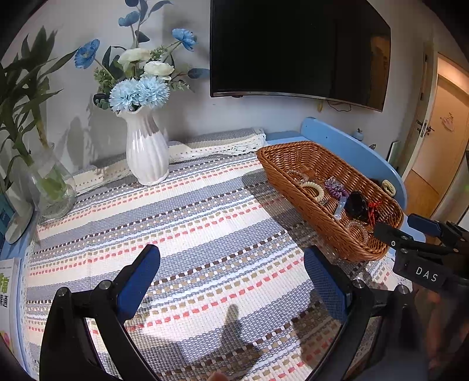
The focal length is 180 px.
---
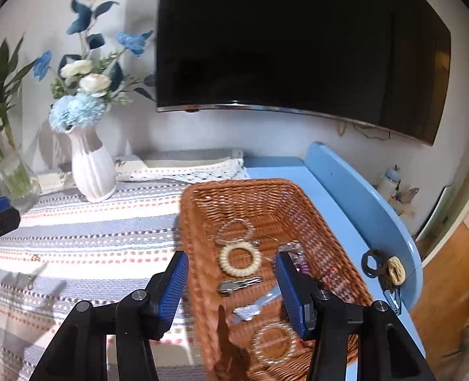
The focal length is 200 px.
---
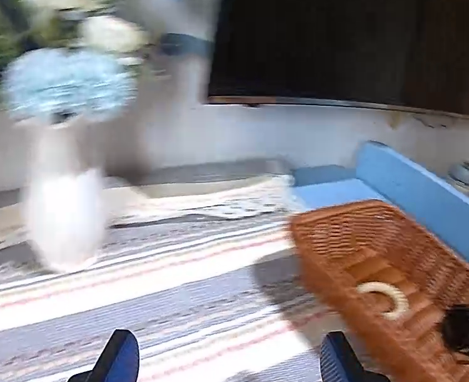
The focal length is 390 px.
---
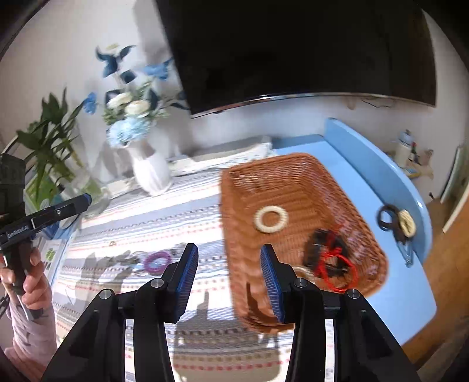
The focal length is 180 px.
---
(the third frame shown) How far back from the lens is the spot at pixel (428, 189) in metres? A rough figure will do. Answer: 0.57
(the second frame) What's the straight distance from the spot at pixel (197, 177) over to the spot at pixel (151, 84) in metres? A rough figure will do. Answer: 0.23
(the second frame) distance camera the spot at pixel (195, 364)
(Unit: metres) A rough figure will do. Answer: 0.16
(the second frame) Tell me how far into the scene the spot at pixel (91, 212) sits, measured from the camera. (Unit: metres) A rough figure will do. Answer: 0.33
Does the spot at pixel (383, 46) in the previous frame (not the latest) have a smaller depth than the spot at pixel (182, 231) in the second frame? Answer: No
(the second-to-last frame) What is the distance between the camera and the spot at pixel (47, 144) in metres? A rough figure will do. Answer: 0.31
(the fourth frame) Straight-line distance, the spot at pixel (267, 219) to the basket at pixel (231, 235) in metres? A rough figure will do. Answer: 0.09
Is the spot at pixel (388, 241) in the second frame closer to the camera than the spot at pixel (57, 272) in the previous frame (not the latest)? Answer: Yes
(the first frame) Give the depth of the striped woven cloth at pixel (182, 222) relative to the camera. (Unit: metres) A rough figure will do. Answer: 0.29
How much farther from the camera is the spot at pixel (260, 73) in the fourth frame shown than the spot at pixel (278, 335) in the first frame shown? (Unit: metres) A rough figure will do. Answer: 0.15
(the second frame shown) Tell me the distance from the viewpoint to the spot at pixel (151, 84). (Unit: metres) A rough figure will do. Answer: 0.35
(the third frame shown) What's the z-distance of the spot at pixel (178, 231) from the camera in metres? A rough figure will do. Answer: 0.47
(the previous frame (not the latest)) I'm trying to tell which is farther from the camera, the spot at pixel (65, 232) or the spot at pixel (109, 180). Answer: spot at pixel (109, 180)
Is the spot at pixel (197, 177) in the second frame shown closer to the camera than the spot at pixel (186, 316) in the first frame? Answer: No
